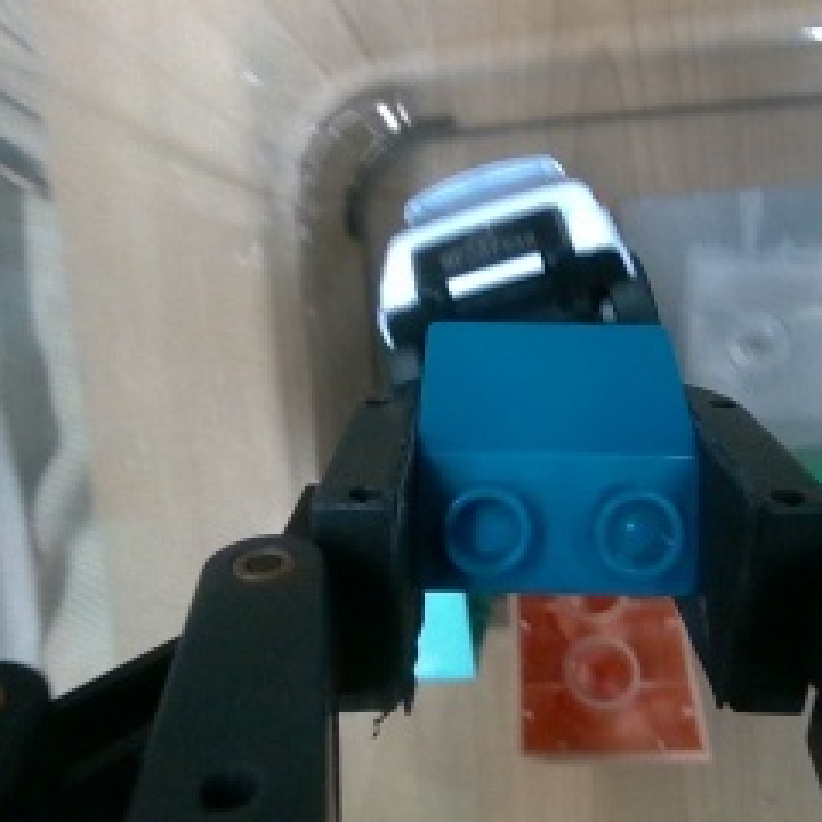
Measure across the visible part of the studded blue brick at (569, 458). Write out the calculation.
True size ≈ 3.2 cm
Opposite edges: (420, 455), (694, 461)
Apparent size = √((694 - 420)² + (461 - 455)²) = 274 px
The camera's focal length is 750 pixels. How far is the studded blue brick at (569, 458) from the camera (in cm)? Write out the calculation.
Distance from the camera = focal length · true size / apparent size = 750 · 3.2 / 274 = 8.8 cm
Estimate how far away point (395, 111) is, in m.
0.161
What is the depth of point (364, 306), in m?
0.167
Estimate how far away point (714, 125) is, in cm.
15.5
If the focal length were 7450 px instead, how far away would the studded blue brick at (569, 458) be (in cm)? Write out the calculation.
Distance from the camera = focal length · true size / apparent size = 7450 · 3.2 / 274 = 87.0 cm
